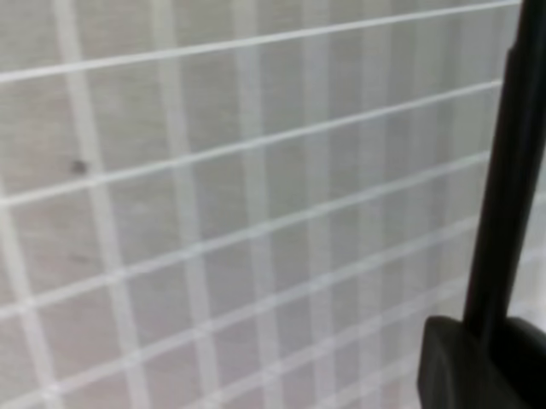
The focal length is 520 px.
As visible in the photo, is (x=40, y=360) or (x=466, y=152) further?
(x=466, y=152)

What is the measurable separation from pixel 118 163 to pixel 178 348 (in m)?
0.104

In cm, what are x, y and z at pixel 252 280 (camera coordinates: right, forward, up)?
(-0.7, 28.8, -3.4)

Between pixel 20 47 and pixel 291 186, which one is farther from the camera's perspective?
pixel 291 186

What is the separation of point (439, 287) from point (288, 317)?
12.9 centimetres

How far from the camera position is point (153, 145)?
239mm

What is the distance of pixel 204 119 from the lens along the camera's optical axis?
0.813 ft

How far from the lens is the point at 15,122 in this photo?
0.213m

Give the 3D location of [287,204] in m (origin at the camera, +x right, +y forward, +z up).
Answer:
(0.013, 0.286, 0.008)

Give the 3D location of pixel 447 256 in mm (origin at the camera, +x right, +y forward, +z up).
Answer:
(129, 367, -25)

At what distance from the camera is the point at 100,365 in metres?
0.255

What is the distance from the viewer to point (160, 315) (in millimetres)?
264

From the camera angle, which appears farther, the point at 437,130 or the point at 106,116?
the point at 437,130

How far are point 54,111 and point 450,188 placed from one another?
251mm

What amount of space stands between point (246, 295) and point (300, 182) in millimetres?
69

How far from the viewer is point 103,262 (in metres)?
0.241

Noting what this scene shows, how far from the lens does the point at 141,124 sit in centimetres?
23.4

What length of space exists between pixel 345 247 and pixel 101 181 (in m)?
0.152

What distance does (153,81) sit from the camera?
232 mm

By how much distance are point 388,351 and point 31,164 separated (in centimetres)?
26.0

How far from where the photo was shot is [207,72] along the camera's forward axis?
24.2cm
